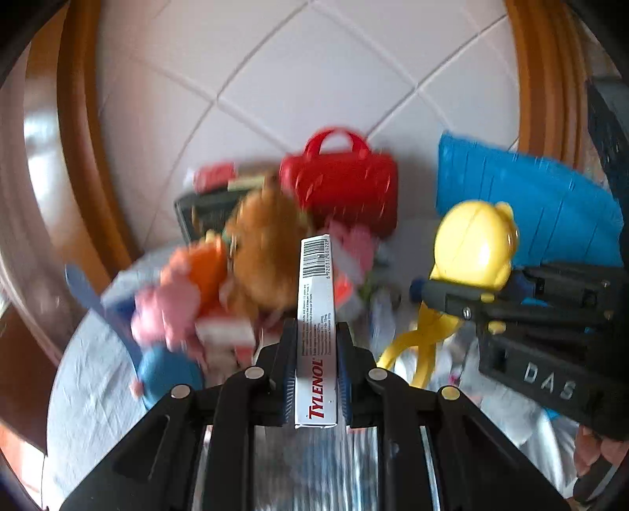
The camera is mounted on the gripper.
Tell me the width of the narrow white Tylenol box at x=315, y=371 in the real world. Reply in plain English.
Close to 1.7 centimeters.
